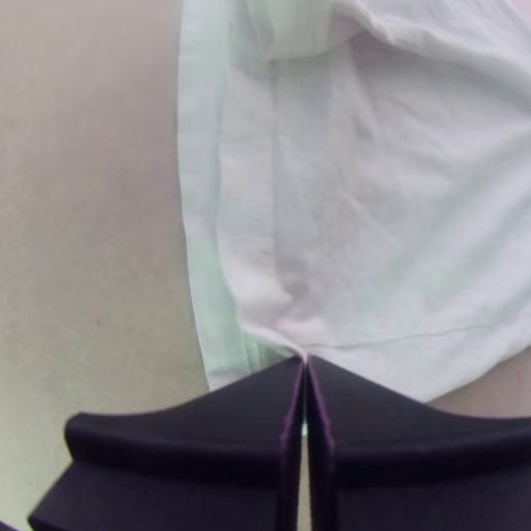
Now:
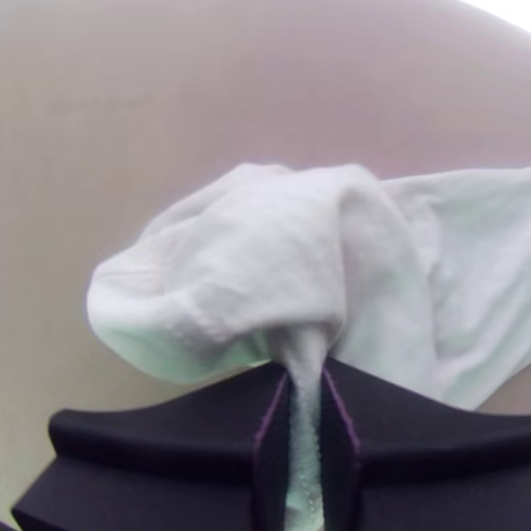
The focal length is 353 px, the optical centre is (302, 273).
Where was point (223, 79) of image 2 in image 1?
out of view
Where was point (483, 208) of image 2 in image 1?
[500, 5]
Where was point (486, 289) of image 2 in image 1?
[511, 44]
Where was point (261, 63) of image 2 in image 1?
out of view
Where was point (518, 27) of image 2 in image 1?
out of view
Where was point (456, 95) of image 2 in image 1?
out of view
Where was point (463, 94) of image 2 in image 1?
out of view
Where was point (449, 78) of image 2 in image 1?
out of view
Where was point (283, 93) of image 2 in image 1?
out of view
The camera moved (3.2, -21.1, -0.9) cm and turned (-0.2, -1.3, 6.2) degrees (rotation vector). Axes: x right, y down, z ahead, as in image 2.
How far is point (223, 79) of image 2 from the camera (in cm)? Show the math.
Same point in image 1: out of view, so can't triangulate
Depth by eye ≈ 16.9 cm
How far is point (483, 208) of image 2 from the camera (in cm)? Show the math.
Same point in image 1: (500, 5)
Lens distortion: too large to triangulate
Depth by eye ≈ 21.0 cm
